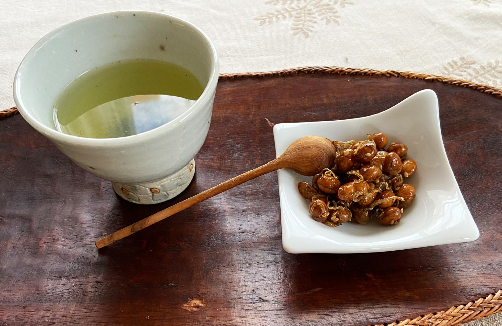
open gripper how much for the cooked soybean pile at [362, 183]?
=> 54 millimetres
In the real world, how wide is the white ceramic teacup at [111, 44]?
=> 92 millimetres
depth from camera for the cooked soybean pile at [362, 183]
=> 307 millimetres
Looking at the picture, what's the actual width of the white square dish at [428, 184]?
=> 82 millimetres
